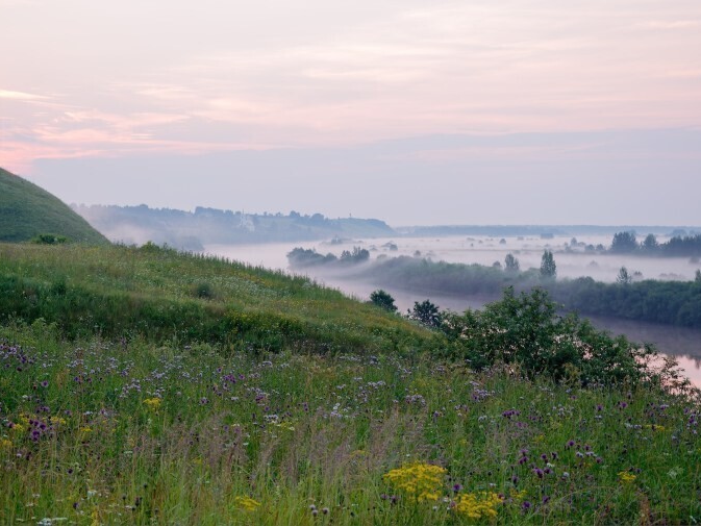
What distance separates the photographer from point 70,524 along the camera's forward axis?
15.1ft

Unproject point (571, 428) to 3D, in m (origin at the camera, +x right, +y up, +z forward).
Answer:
(2.39, -1.79, 7.65)

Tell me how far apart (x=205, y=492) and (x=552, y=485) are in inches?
109

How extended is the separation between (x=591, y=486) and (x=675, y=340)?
1188 inches

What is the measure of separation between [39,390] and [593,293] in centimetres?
4658

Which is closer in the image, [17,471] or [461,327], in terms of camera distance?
[17,471]

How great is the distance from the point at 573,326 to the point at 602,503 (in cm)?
895

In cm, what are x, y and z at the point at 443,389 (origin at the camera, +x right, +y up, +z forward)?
(122, -166, 929)

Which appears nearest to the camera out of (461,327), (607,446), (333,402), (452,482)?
(452,482)

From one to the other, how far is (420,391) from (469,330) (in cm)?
558

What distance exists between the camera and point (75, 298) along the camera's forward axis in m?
19.0

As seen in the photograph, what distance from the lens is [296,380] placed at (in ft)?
31.1

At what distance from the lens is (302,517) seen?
16.3ft

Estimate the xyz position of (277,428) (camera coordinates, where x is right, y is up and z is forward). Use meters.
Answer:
(-0.72, -1.63, 6.93)

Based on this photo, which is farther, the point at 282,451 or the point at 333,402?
the point at 333,402

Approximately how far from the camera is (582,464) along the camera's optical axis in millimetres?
6420

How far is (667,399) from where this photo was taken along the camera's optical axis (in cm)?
972

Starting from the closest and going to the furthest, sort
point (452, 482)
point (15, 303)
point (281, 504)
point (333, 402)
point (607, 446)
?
point (281, 504), point (452, 482), point (607, 446), point (333, 402), point (15, 303)

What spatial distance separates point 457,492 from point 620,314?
4139 centimetres

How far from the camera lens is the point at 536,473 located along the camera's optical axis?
5.83 m

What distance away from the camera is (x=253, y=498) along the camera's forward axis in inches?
211

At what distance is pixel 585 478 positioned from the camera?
6111mm

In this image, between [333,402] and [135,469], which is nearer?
[135,469]
